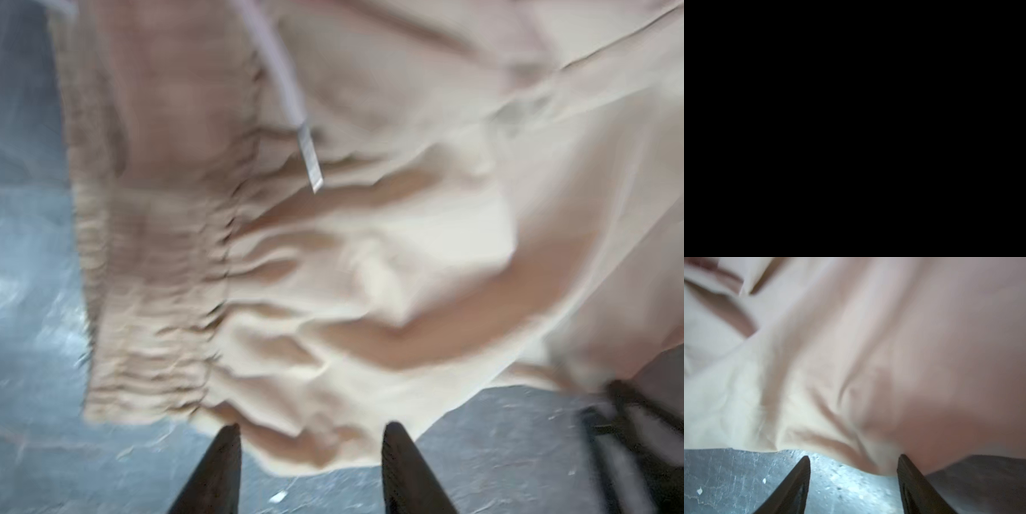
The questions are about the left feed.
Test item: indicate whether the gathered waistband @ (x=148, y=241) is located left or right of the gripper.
It's left for the gathered waistband @ (x=148, y=241).
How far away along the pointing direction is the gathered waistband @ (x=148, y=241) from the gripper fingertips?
Still 53 millimeters.
